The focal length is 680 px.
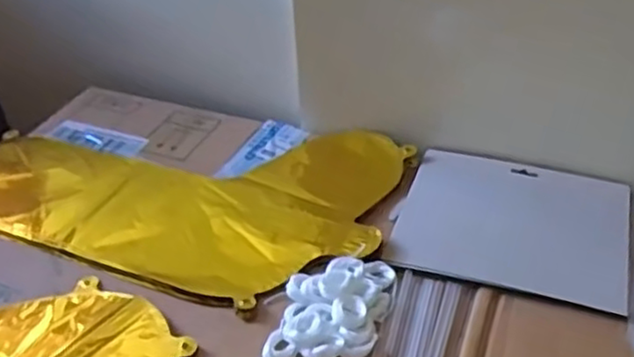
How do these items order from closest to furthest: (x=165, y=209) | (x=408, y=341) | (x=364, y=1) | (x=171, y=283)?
(x=408, y=341), (x=171, y=283), (x=165, y=209), (x=364, y=1)

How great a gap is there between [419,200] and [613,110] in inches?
9.81

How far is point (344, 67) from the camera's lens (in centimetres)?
69.4

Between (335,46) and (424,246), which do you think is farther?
(335,46)

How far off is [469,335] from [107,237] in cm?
30.9

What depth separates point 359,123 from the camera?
2.347 feet

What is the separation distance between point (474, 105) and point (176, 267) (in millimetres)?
359

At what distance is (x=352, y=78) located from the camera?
70.0 cm

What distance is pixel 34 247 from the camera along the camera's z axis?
22.90 inches

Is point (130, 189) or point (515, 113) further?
point (515, 113)

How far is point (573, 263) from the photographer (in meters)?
0.539

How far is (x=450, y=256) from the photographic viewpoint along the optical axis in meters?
0.552

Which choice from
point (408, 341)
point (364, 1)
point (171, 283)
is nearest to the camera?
point (408, 341)

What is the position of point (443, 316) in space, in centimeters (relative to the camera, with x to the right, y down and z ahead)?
(9.5, 10.4, 50.1)

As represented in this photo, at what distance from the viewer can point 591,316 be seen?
493 mm

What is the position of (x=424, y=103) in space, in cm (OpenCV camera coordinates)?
(11.6, -8.1, 72.3)

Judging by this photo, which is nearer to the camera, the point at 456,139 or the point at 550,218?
the point at 550,218

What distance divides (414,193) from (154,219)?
0.229 m

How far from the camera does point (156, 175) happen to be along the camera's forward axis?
64.4cm

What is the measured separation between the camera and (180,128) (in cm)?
71.7

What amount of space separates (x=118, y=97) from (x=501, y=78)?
412mm

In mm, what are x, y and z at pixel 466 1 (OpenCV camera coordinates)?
(155, -182, 694)

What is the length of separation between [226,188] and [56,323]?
0.185 meters
